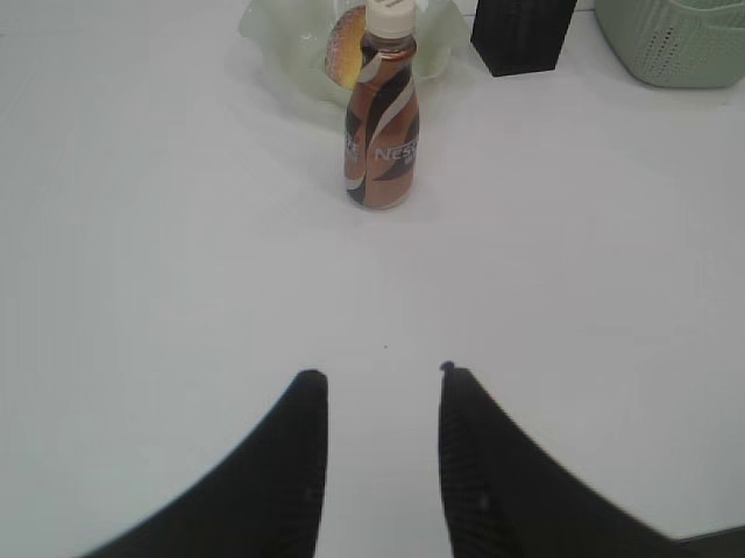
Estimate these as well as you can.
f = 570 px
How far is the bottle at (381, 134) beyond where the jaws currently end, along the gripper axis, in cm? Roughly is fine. 32 cm.
